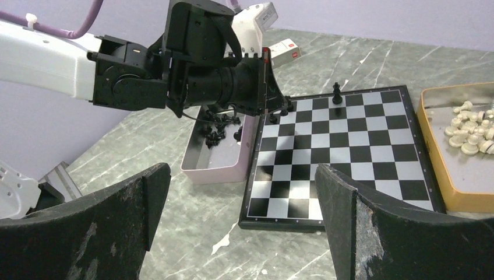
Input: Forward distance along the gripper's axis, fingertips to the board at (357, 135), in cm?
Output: About 20.1 cm.
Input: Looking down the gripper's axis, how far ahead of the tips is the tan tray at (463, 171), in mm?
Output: Approximately 114 mm.
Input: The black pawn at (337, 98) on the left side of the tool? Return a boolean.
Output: false
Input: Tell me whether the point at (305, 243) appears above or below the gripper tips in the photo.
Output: In the photo, the point at (305, 243) is below the gripper tips.
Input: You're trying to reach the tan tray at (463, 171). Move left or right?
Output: Looks like right.
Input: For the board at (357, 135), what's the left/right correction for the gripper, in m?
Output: Looks like 0.186 m to the right.
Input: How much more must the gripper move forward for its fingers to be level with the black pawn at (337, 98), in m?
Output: Looks like 0.293 m.
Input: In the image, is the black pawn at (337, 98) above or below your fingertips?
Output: In the image, the black pawn at (337, 98) is above the fingertips.
